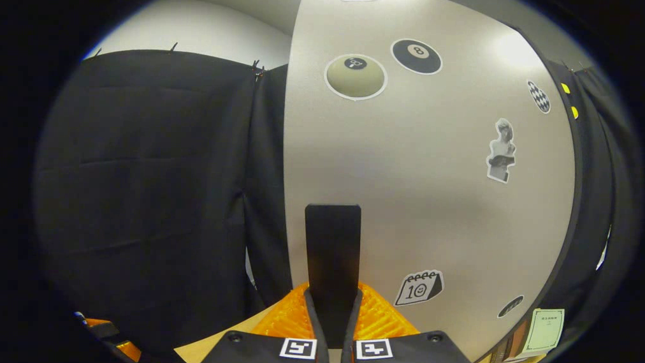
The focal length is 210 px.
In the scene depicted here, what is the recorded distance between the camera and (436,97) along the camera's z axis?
12.1cm

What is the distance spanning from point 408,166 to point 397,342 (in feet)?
0.380

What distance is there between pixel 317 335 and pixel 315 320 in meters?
0.014

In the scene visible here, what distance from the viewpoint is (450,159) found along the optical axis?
12.2cm

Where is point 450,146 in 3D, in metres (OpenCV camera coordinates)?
(0.089, -0.030, 0.121)

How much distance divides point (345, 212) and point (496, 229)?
0.432ft

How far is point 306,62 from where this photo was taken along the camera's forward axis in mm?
130

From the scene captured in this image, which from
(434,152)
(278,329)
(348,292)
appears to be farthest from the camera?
(434,152)

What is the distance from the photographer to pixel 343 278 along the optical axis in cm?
10.4

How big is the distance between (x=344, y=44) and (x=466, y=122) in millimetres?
115

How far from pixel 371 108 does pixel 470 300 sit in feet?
0.681

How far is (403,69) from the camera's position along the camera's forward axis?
123 mm

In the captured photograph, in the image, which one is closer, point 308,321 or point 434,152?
point 308,321

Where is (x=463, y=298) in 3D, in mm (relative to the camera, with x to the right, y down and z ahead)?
(127, 117, 120)

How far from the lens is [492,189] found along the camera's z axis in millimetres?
116

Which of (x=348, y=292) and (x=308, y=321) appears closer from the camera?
(x=308, y=321)

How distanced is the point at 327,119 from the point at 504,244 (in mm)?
183

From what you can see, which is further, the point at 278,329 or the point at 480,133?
the point at 480,133

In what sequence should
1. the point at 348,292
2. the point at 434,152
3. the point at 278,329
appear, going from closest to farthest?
the point at 278,329, the point at 348,292, the point at 434,152

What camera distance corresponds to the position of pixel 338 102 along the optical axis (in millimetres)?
129

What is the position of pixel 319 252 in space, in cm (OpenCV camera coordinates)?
(-0.2, 4.4, 10.6)

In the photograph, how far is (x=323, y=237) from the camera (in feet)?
0.349

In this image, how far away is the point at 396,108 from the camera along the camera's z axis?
0.126 meters
